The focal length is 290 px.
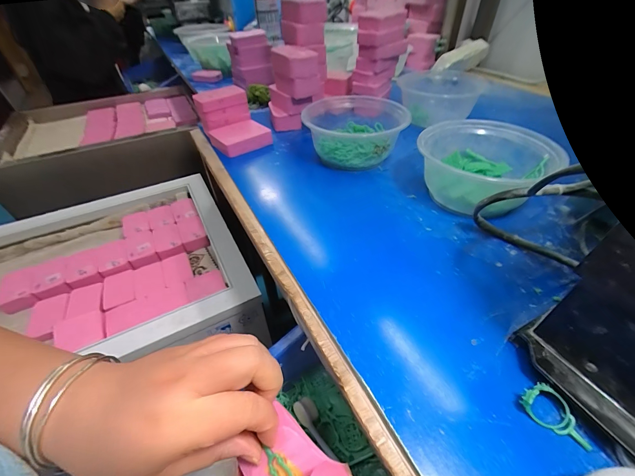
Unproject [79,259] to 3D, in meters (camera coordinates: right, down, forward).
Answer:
(-0.412, 0.037, 0.499)

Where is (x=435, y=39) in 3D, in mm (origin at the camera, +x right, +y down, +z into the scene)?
(283, -480, 696)

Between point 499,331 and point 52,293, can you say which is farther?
point 52,293

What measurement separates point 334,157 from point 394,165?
84mm

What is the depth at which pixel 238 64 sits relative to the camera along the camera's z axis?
2.153ft

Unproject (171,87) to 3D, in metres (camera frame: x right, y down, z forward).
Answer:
(-0.501, -0.517, 0.991)

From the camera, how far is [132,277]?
1.641ft

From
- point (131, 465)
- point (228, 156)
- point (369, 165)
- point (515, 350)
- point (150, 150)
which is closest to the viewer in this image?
point (131, 465)

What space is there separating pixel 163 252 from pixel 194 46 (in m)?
0.572

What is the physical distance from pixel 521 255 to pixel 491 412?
0.152 metres

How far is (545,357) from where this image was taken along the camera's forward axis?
0.594 feet

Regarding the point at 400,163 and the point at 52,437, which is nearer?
the point at 52,437

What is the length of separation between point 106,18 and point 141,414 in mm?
1093

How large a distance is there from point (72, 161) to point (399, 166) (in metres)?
0.749

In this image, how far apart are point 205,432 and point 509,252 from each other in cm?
27.8

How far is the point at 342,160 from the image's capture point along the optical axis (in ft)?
1.193

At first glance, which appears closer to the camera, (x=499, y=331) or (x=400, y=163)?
(x=499, y=331)

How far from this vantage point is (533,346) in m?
0.187

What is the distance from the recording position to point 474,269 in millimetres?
255

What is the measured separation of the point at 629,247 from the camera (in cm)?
13.0

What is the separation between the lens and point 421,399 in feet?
0.586

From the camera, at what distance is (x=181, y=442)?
0.144m

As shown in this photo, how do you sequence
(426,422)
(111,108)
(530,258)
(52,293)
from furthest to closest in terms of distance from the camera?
(111,108), (52,293), (530,258), (426,422)
